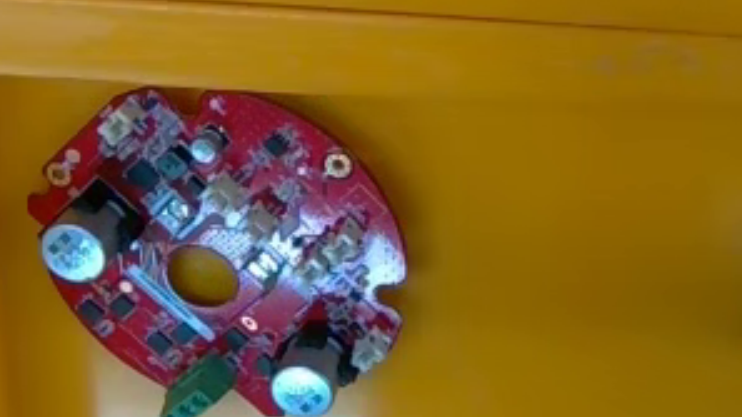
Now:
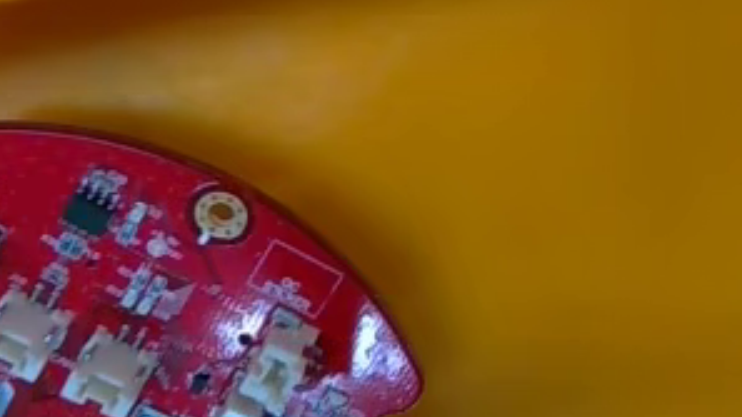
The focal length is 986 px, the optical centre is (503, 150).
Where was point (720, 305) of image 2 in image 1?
[573, 283]
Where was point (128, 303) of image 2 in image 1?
[277, 193]
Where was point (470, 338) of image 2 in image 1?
[436, 261]
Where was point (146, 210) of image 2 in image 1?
[303, 152]
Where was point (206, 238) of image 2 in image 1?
[327, 174]
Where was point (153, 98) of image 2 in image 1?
[316, 94]
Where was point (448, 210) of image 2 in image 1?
[445, 192]
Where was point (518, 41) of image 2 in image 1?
[506, 118]
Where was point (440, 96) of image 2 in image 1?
[459, 134]
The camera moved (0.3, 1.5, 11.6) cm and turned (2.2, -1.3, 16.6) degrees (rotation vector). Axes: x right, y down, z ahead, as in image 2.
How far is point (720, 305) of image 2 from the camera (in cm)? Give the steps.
Same point in image 1: (573, 283)
Lens distortion: small
With the camera's turn undone = (573, 283) rotated by (-2.2, 1.3, -16.6) degrees = (637, 293)
Shift in x = 637 − 720 = -83 px
Pixels from centre = 637 − 503 = 134 px
Depth = (focal length × move right − pixels from centre × move ahead) / shift = (986 × 0.3 − 134 × 11.6) / (-83) = (295.8 − 1554.4) / (-83) = -1258.6 / (-83) = 15.2 cm
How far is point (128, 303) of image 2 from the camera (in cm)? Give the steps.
Same point in image 1: (277, 193)
Lens distortion: small
With the camera's turn undone = (277, 193) rotated by (-2.2, 1.3, -16.6) degrees = (326, 290)
Shift in x = 326 − 128 = 198 px
Pixels from centre = 326 − 503 = -177 px
Depth = (focal length × move right − pixels from centre × move ahead) / shift = (986 × 0.3 − (-177) × 11.6) / 198 = (295.8 − (-2053.2)) / 198 = 2349 / 198 = 11.9 cm
